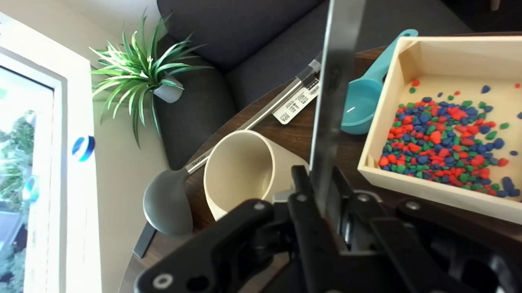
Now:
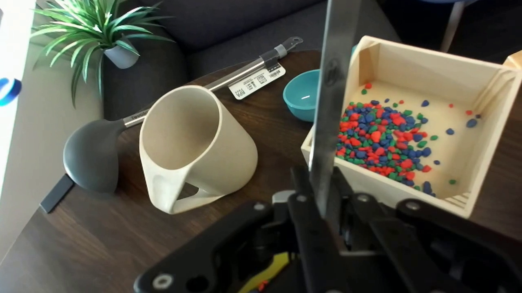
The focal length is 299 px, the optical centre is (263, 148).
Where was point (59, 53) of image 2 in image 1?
[118, 104]
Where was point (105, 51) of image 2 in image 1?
[154, 91]
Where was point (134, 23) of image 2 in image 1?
[173, 60]
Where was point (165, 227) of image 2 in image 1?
hidden
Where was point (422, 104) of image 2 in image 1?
[482, 90]
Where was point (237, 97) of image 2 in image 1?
[283, 122]
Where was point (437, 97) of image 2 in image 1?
[499, 79]
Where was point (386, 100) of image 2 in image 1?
[439, 94]
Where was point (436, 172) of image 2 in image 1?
[515, 164]
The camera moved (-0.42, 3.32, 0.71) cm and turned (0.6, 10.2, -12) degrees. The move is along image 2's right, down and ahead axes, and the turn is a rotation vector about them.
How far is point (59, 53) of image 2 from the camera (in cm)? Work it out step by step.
In image 1: (118, 104)
Lens distortion: small
Without the rotation = (118, 104) rotated by (-0.6, -10.2, 12) degrees = (60, 64)
Disparity in y = 64 − 53 = 11 px
Pixels from centre = 64 − 148 = -84 px
Depth = (focal length × move down − pixels from centre × move ahead) / disparity = (299 × 3.32 − (-84) × 0.71) / 11 = (992.68 − (-59.64)) / 11 = 1052.32 / 11 = 95.7 cm
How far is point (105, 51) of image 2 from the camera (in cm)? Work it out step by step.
In image 1: (154, 91)
Lens distortion: small
Without the rotation = (154, 91) rotated by (-0.6, -10.2, 12) degrees = (105, 61)
Disparity in y = 61 − 51 = 10 px
Pixels from centre = 61 − 148 = -87 px
Depth = (focal length × move down − pixels from centre × move ahead) / disparity = (299 × 3.32 − (-87) × 0.71) / 10 = (992.68 − (-61.77)) / 10 = 1054.45 / 10 = 105.4 cm
